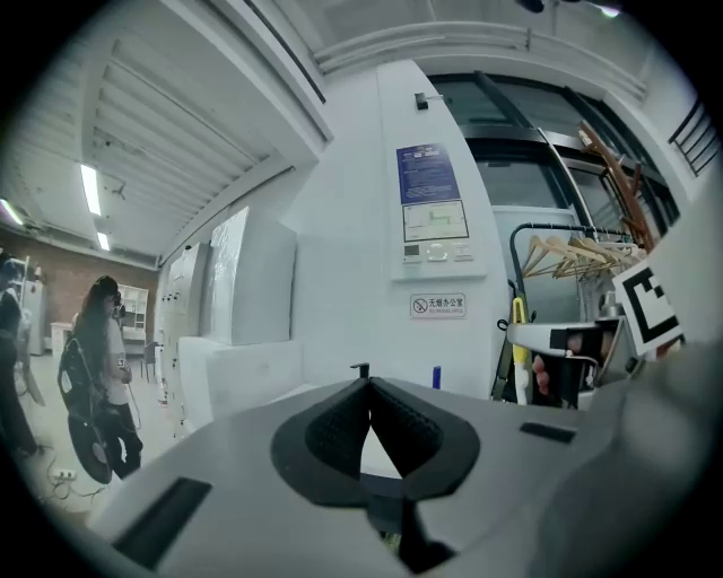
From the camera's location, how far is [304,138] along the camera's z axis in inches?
38.81

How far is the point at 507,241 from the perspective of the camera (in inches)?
35.15

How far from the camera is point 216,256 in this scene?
0.78 m

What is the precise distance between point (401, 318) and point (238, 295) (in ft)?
2.44

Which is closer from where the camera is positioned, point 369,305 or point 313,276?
point 369,305

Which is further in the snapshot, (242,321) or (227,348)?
(242,321)

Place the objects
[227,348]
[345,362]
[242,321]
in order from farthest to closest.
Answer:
[345,362]
[242,321]
[227,348]

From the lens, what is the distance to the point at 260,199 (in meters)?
1.39

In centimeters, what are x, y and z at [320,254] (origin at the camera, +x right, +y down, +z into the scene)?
(-26.1, -21.5, 98.2)

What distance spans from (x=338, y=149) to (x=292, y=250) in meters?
0.93

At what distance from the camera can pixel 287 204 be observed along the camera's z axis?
3.930ft

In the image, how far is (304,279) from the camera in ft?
3.24

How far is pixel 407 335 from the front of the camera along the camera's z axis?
0.74 m

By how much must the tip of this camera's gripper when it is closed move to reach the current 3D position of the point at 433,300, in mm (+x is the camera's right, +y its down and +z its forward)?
(301, -8, 624)

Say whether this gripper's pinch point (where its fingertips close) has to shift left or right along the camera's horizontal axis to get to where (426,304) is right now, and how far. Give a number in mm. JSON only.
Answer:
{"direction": "right", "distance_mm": 272}

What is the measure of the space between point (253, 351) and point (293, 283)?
488 millimetres

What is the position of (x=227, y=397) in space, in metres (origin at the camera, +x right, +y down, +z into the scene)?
(-0.510, 0.401, 0.472)

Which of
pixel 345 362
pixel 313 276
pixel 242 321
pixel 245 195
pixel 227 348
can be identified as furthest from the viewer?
pixel 245 195

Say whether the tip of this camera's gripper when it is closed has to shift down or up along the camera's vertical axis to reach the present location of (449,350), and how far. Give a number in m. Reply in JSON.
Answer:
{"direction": "down", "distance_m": 0.205}

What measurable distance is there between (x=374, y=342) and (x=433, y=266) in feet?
1.44

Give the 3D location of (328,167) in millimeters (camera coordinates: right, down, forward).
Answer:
(-277, -944, 1124)

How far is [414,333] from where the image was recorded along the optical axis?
2.410 ft

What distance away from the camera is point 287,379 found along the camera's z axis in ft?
2.49

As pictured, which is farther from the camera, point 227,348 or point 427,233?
point 427,233

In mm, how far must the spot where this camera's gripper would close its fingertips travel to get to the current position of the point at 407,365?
693

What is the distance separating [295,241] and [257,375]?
801mm

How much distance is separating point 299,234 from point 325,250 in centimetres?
27.1
